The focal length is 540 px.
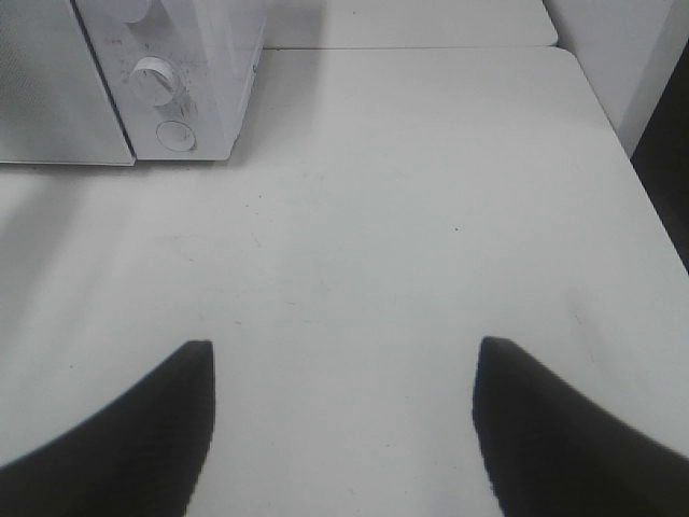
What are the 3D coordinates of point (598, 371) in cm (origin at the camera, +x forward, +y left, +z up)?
(39.1, -18.3, -9.6)

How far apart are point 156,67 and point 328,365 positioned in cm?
28.0

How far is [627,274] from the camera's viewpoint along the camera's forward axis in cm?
45.0

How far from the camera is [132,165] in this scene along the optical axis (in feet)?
1.786

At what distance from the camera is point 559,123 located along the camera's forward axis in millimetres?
593

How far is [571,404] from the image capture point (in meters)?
0.089

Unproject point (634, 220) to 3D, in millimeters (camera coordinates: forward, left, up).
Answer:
(492, -263, 16)

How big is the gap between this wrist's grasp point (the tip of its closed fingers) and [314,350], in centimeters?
29.1

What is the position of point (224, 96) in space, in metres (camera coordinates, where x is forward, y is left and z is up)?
(0.504, 0.112, 0.132)

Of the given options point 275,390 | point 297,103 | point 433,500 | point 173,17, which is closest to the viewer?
point 433,500

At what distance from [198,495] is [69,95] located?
358 mm

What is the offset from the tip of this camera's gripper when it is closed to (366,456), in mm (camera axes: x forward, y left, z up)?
(232, -14, -111)

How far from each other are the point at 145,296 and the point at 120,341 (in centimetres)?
4.3

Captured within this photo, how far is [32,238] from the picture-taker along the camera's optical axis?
1.607 ft

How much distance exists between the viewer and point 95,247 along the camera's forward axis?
0.481 meters

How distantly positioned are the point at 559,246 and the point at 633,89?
20.4cm

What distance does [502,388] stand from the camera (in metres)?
0.104

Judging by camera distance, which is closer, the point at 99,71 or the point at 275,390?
the point at 275,390

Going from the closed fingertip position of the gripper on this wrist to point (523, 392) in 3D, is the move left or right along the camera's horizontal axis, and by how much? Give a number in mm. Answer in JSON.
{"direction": "right", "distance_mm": 31}

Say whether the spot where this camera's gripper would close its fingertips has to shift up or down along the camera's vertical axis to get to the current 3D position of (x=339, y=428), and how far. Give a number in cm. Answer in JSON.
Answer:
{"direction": "down", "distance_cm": 9.7}

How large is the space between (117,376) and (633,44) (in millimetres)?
565

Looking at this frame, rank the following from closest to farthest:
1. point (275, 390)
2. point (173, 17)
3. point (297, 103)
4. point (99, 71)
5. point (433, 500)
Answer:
point (433, 500), point (275, 390), point (173, 17), point (99, 71), point (297, 103)

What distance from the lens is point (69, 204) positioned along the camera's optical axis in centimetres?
51.9

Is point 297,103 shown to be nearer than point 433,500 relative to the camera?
No

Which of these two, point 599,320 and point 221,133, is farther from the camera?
point 221,133

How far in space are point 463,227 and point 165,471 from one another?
425 mm

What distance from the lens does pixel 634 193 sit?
516 mm
